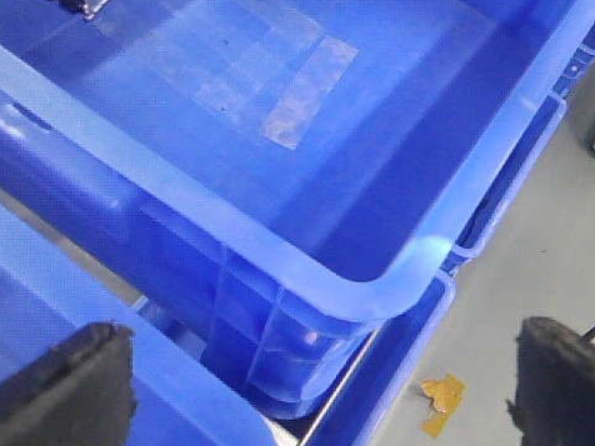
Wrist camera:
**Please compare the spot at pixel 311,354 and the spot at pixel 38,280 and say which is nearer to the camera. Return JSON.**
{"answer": "spot at pixel 38,280"}

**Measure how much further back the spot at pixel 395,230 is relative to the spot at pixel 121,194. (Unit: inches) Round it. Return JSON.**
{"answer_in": 8}

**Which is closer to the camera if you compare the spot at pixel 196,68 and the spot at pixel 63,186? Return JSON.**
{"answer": "spot at pixel 63,186"}

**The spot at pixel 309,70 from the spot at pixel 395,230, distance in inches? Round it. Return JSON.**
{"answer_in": 6}

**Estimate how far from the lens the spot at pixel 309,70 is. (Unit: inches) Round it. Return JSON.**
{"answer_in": 20}

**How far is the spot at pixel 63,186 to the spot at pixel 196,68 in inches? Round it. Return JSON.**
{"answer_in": 10}

